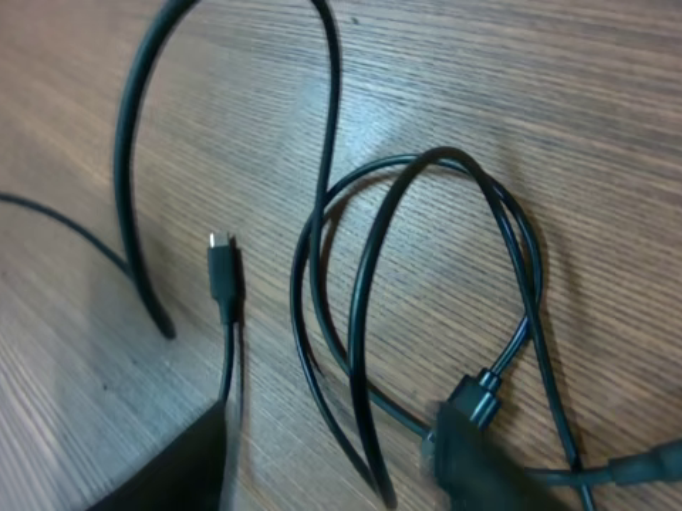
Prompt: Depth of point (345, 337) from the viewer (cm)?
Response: about 17.6 cm

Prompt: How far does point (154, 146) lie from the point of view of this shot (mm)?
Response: about 246 mm

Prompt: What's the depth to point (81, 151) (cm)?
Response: about 28.0 cm

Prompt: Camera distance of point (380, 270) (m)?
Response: about 0.172 m

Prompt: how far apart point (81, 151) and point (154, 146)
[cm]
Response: about 6.9 cm

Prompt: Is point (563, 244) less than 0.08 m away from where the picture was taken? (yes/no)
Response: no

